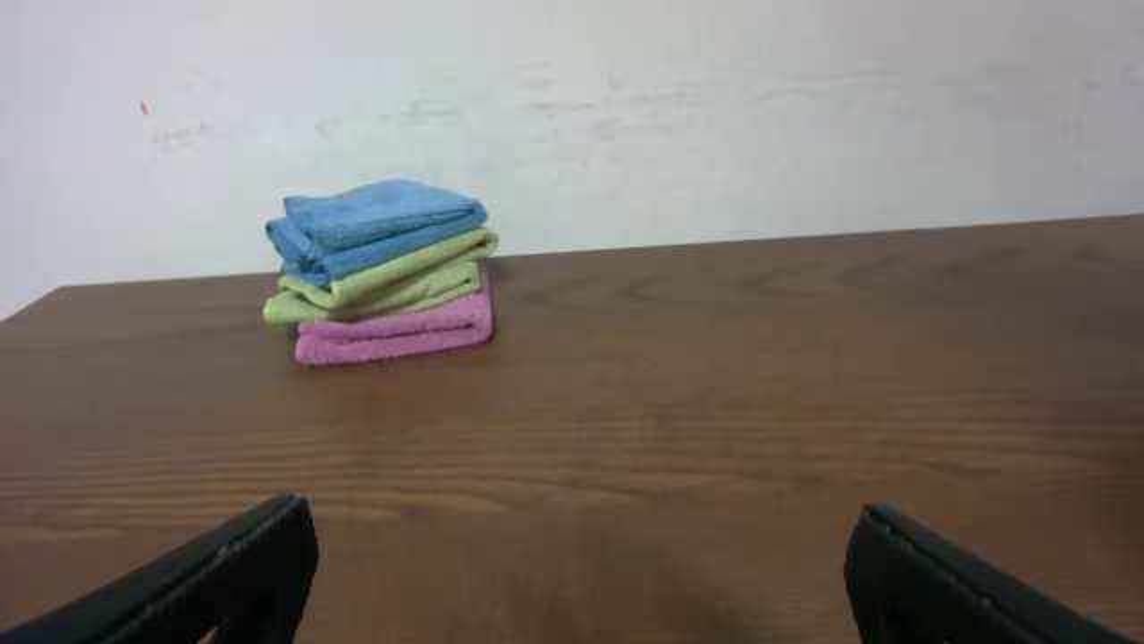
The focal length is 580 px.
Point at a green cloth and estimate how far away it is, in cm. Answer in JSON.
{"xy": [431, 276], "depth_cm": 48.4}
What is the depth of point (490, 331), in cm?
49.3
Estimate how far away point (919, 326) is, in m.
0.458
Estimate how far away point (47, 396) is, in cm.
45.7
